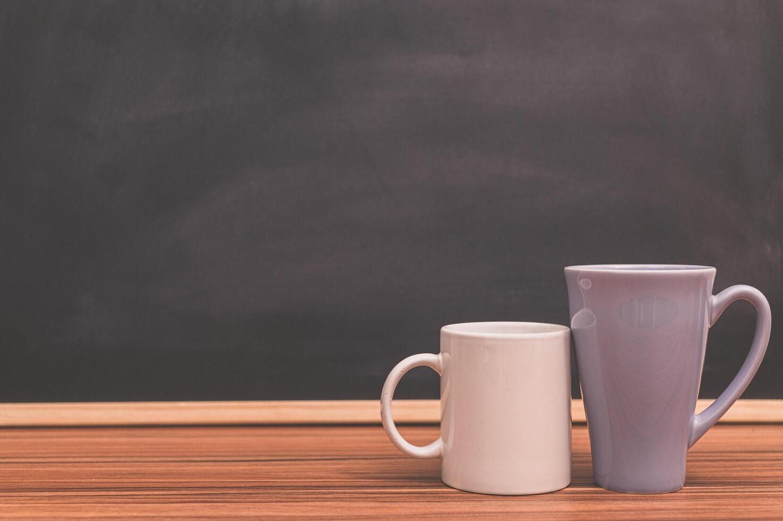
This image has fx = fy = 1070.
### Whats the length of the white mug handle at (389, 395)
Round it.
approx. 0.06 meters

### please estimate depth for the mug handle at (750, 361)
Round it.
approx. 0.63 meters

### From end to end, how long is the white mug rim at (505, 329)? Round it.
approx. 0.08 meters

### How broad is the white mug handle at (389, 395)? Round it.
approx. 0.04 meters

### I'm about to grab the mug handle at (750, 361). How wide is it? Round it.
approx. 0.04 meters

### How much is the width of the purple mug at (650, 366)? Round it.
approx. 0.10 meters

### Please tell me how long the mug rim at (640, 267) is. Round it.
approx. 0.09 meters

